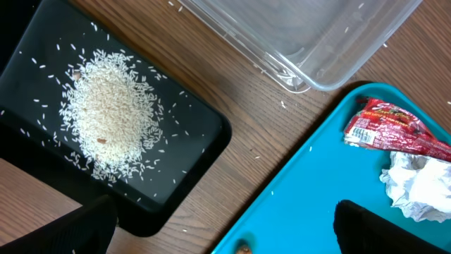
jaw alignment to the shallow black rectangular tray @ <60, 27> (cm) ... 18.7 left and 6.2 up
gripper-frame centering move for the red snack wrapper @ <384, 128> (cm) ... 19.0 right and 4.7 down
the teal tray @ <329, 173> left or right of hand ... right
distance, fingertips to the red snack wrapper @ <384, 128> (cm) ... 26.2
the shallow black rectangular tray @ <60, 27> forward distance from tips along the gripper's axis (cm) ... 20.8
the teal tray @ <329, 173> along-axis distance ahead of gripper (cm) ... 18.1
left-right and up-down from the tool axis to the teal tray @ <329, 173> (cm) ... 14.1 right and 12.0 down
